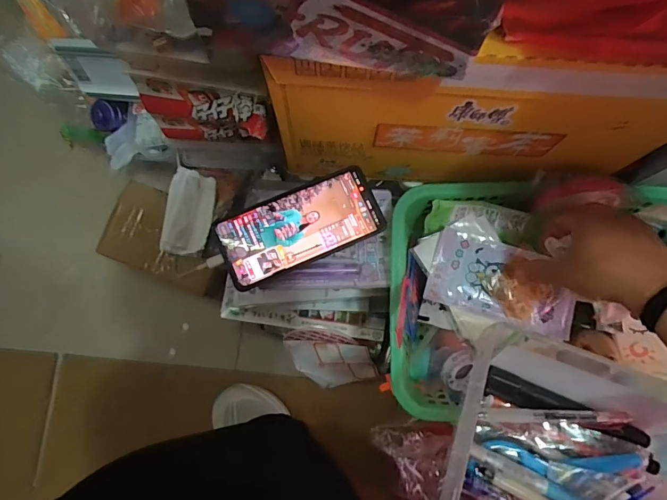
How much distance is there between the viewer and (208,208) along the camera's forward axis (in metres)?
0.46

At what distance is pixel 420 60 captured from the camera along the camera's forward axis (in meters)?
0.25

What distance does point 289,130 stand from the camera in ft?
1.24

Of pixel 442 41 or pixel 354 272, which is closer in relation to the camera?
pixel 442 41

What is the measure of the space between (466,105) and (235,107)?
8.07 inches

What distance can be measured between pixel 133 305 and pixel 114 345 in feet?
0.22

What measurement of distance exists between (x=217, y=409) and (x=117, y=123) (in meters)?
0.43

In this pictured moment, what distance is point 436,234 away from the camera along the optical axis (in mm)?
445

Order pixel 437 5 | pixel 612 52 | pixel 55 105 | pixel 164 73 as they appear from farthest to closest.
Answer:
1. pixel 55 105
2. pixel 164 73
3. pixel 612 52
4. pixel 437 5

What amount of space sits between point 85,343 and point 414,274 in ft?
1.71

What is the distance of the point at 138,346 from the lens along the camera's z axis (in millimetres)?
653

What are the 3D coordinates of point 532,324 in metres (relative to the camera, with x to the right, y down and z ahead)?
(0.198, 0.074, 0.419)

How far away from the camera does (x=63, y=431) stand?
0.63 metres

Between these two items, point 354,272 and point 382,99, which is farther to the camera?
point 354,272

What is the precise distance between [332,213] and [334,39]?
20.8 cm

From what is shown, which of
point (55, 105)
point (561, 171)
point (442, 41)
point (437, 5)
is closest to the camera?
point (437, 5)

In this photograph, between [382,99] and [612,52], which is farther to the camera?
[382,99]

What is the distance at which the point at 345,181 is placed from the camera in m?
0.44

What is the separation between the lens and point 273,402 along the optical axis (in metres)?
0.61

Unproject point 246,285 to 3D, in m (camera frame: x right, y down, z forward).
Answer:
(-0.084, 0.034, 0.408)

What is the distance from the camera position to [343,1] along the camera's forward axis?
0.687ft

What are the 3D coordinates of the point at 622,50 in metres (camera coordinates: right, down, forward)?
(0.179, -0.124, 0.261)

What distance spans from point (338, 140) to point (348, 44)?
15.3 cm
